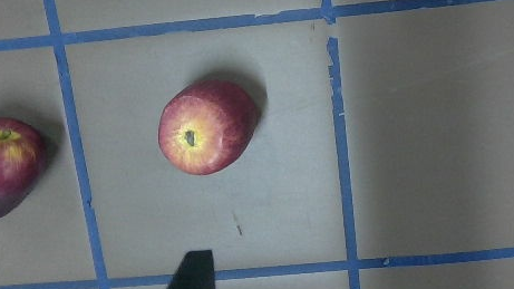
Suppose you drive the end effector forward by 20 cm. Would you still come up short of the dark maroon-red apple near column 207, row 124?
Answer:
yes
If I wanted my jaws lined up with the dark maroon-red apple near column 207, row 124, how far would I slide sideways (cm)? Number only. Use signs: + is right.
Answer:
-10.7
